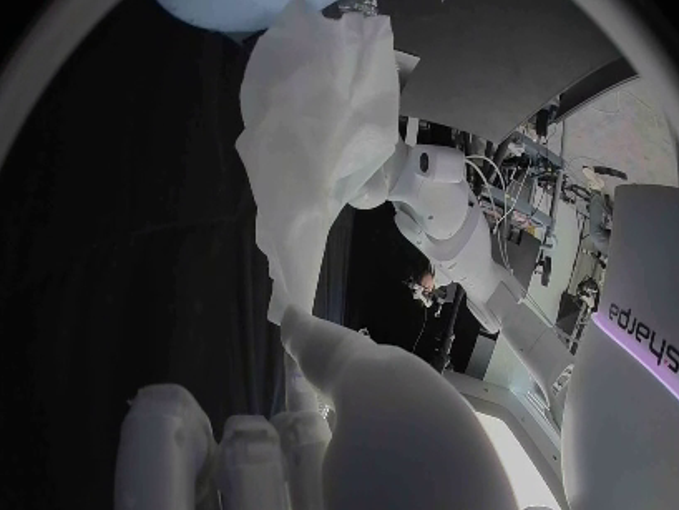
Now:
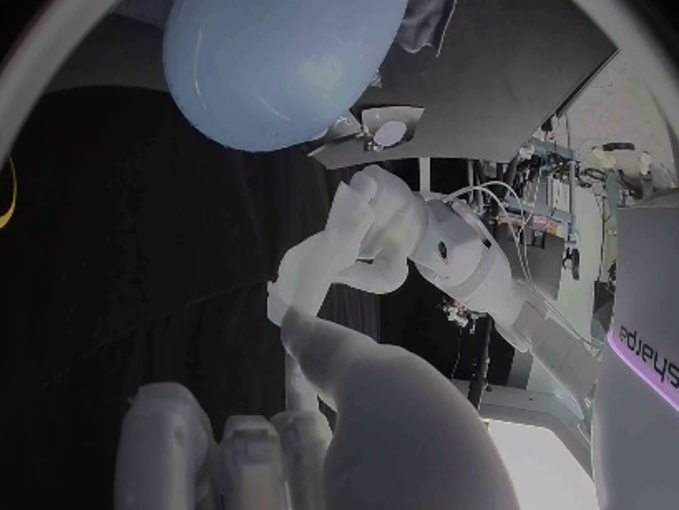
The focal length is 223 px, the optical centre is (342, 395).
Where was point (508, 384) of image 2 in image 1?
[466, 372]
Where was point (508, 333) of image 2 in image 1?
[480, 310]
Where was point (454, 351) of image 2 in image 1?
[416, 330]
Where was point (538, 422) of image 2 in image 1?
[492, 413]
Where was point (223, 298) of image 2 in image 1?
[176, 233]
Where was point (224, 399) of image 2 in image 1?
[169, 346]
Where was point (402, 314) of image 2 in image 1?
[368, 286]
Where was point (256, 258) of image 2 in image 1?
[217, 196]
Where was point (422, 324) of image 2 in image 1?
[387, 299]
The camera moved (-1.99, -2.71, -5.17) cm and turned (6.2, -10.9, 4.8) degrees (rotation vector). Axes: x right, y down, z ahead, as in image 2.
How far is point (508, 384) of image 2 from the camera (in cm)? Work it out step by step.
In image 1: (466, 372)
Lens distortion: too large to triangulate
Depth by eye: about 281.6 cm
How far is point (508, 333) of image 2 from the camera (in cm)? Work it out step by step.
In image 1: (480, 310)
Lens distortion: too large to triangulate
Depth by eye: about 41.0 cm
